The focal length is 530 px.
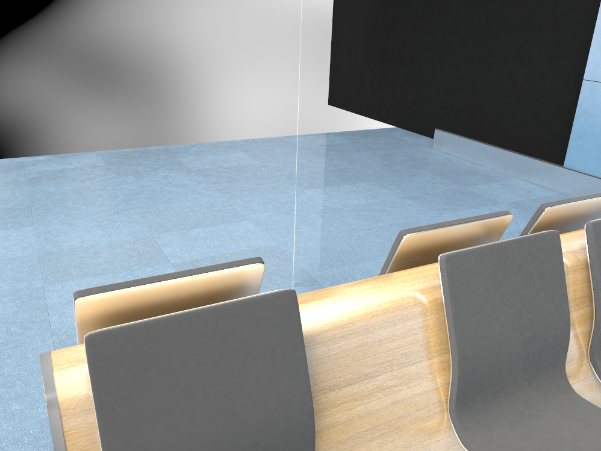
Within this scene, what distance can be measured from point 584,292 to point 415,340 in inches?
29.7

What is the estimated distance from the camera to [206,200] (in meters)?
4.52

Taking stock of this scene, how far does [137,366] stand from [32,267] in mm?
2512

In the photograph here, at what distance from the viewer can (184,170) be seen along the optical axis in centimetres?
532

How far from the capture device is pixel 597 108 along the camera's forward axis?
15.2ft

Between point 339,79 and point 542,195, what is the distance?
15.5ft

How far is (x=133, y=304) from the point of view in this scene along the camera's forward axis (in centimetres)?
135

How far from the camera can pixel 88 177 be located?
16.4 feet

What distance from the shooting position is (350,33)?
8386 mm

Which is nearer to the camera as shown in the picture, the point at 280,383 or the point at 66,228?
the point at 280,383

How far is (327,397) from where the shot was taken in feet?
4.67

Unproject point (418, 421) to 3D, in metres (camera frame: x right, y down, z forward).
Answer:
(0.34, 0.58, 1.56)

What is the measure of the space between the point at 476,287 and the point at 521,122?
479 cm

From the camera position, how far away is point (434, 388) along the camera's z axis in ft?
5.21

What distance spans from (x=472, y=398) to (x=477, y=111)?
5.30 m

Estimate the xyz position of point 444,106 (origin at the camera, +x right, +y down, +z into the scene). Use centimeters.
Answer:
(183, -151, 678)

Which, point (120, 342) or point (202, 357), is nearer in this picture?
point (120, 342)

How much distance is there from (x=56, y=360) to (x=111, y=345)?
0.55 feet

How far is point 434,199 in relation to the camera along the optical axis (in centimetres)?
477

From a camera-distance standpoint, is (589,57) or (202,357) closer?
(202,357)

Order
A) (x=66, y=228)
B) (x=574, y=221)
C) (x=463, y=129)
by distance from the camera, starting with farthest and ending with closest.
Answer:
(x=463, y=129)
(x=66, y=228)
(x=574, y=221)

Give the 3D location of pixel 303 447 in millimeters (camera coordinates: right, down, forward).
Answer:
(8, 555, 1331)

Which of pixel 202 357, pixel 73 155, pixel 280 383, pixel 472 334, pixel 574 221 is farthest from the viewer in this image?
pixel 73 155
